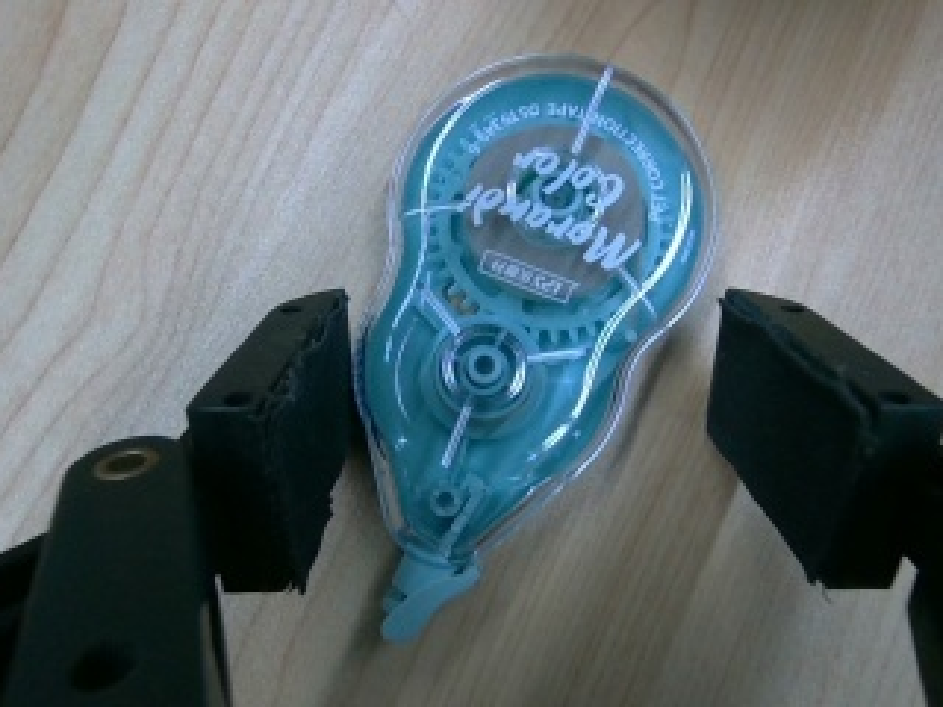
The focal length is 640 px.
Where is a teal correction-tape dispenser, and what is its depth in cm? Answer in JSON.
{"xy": [552, 198], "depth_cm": 9.2}
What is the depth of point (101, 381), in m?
0.107
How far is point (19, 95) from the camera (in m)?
0.117
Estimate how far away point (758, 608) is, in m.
0.101
